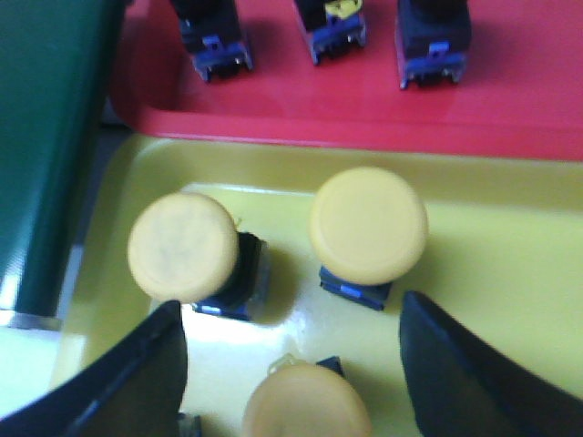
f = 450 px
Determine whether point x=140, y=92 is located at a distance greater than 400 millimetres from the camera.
no

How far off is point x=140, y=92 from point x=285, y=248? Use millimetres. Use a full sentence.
As the crow flies, point x=285, y=248 to point x=140, y=92 is 108 millimetres.

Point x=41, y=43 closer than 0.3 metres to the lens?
yes

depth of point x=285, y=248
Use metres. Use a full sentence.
Point x=285, y=248 sits 0.225 metres from the camera.

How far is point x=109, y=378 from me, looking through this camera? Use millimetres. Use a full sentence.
Looking through the camera, point x=109, y=378 is about 79 millimetres away.

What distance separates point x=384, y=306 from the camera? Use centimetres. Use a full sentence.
Point x=384, y=306 sits 21.0 centimetres from the camera.

